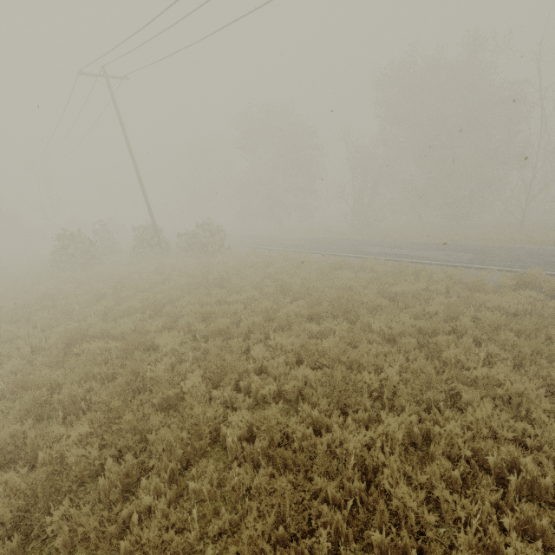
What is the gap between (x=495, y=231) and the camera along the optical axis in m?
24.0

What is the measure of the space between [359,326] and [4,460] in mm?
7109

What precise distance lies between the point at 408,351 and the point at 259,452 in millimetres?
4165

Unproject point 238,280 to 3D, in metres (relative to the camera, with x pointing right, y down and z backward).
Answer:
(-1.91, 0.15, -13.72)

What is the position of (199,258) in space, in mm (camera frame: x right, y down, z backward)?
(-5250, -1247, -18562)

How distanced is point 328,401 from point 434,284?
761 cm

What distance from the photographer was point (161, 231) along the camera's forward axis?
21.1m

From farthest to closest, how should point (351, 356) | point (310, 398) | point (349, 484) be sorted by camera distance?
point (351, 356) → point (310, 398) → point (349, 484)

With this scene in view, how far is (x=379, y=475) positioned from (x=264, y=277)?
1064cm

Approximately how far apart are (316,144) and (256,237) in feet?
55.0

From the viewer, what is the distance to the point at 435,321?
6.93 m

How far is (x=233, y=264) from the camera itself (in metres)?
16.8

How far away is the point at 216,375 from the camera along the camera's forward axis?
595 cm

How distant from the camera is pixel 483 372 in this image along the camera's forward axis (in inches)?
194

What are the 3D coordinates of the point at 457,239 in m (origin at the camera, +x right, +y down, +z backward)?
(13.84, -2.90, -21.34)

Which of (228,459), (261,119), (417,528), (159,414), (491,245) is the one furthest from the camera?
(261,119)

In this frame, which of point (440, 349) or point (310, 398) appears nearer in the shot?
point (310, 398)

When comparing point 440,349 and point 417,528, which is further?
point 440,349

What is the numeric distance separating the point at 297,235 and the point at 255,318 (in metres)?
25.4

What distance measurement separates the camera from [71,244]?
17.0 m

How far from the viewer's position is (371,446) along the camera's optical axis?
4090mm

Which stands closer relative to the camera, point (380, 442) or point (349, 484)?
point (349, 484)
